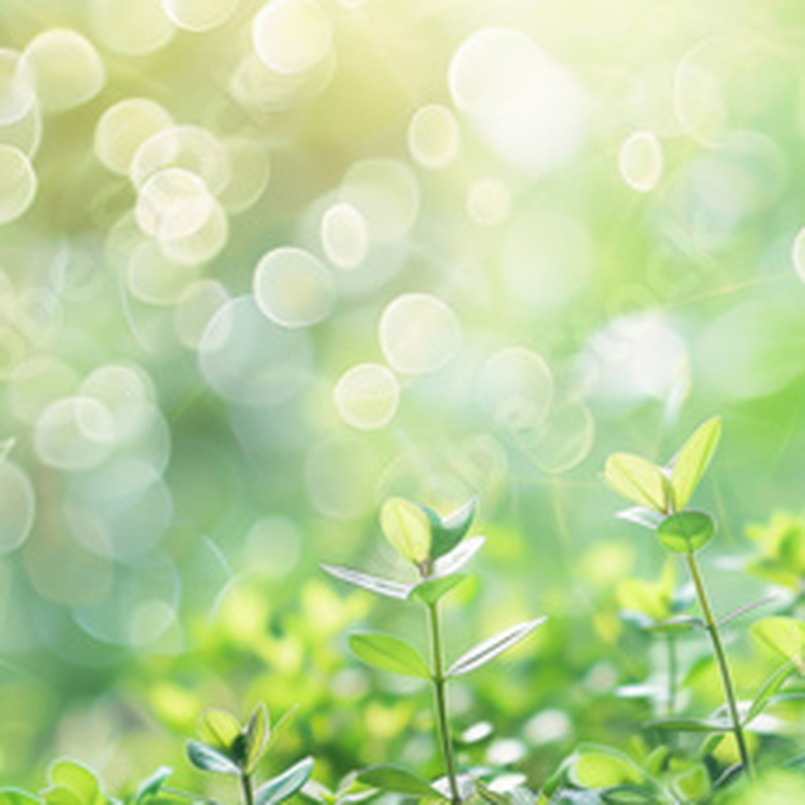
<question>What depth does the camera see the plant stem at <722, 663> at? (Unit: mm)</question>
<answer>426 mm</answer>
